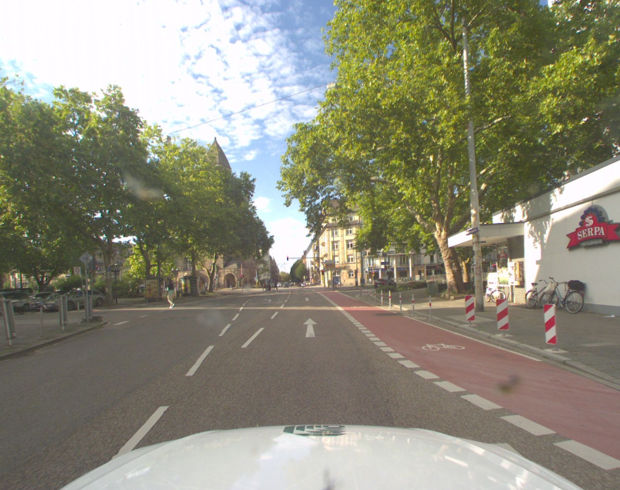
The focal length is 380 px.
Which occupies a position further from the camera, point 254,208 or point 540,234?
point 254,208

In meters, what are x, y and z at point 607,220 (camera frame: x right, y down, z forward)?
(8.60, -0.68, 11.04)

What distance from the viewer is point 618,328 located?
29.2 feet

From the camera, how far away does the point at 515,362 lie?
638 cm

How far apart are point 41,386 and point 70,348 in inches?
161

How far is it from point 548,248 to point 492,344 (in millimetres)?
7842

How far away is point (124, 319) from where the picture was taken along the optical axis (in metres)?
16.8

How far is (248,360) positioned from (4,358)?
573cm

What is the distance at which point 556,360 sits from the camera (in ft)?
21.6

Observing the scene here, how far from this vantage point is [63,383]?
566 cm

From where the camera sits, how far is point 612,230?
10700 mm

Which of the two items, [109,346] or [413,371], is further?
[109,346]

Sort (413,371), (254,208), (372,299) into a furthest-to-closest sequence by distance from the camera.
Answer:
(254,208) > (372,299) > (413,371)

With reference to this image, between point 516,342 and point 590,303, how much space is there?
5291mm

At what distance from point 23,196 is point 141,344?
20205 mm

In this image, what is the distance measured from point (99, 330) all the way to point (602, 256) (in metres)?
16.4

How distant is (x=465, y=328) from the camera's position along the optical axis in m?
11.0

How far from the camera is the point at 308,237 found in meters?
29.0

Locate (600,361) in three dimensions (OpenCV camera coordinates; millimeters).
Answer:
(4861, 1943, 6158)

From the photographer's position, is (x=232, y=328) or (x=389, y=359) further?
(x=232, y=328)

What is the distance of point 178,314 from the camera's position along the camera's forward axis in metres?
18.6

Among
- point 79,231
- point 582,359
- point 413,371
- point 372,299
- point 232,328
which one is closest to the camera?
point 413,371

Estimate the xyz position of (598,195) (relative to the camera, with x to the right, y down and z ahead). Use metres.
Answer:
(8.49, -1.39, 11.31)
